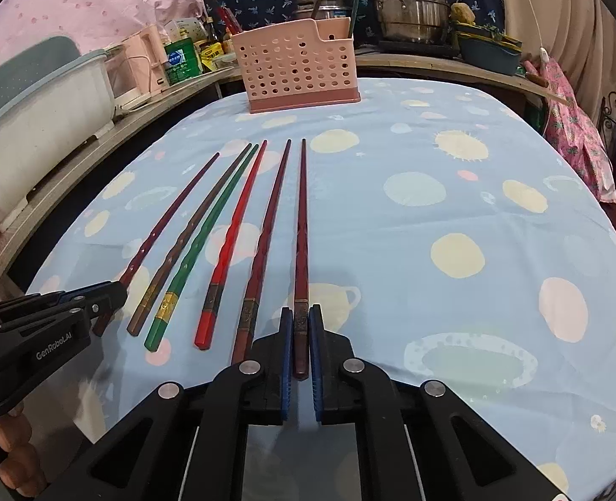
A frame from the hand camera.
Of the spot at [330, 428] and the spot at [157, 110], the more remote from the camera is the spot at [157, 110].
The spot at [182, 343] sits 12.8 centimetres from the camera.
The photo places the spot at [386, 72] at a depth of 56.3 centimetres.
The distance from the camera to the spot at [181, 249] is 18.0 centimetres.
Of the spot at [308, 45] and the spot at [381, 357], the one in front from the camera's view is the spot at [381, 357].
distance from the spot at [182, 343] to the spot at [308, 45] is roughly 39.1 centimetres
